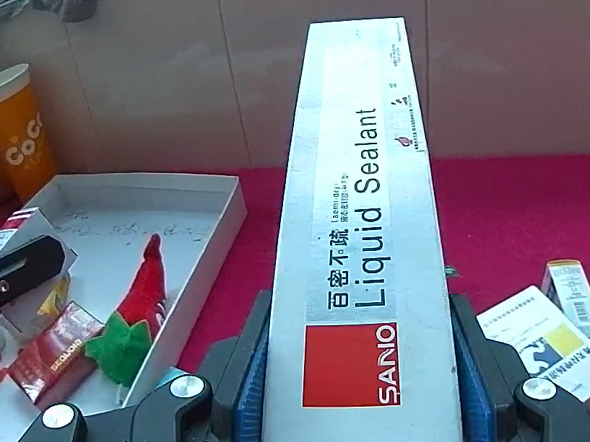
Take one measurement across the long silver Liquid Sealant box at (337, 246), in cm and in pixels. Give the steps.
Real span ≈ 4.0 cm
Endpoints: (277, 253), (440, 236)
Span in pixels = √((440 - 277)² + (253 - 236)²) = 164 px
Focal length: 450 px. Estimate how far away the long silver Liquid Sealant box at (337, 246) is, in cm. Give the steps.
Distance from the camera = focal length · real span / span in pixels = 450 · 4.0 / 164 = 11.0 cm
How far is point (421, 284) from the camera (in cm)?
9.9
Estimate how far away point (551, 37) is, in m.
0.387
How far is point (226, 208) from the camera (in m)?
0.359
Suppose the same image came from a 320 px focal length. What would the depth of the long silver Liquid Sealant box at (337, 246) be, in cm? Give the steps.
Distance from the camera = focal length · real span / span in pixels = 320 · 4.0 / 164 = 7.8 cm
